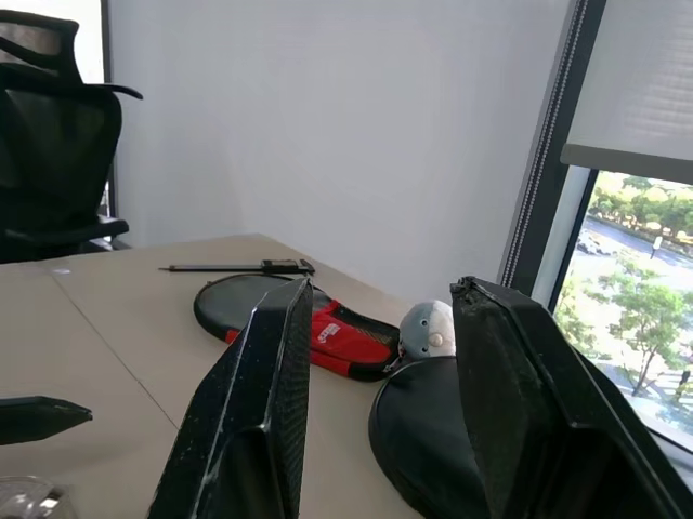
Depth reading at point column 609, row 154? Tell me briefly. Somewhere near 25.9 inches.
What depth does the camera see point column 339, row 297 at? Tell me briefly. 25.9 inches or so.
Which sits further from the lens, point column 422, row 493 or point column 274, row 278? Tell me briefly. Probably point column 274, row 278.
Please report the distance between the lens and point column 591, row 66. Tell me briefly. Looks like 25.7 inches.
What's the z-distance of point column 662, row 37 from the camera? Tell me briefly. The camera is 23.7 inches from point column 662, row 37.
What distance separates point column 77, row 24 from the camera? Tell me briefly. Estimated at 36.9 inches.
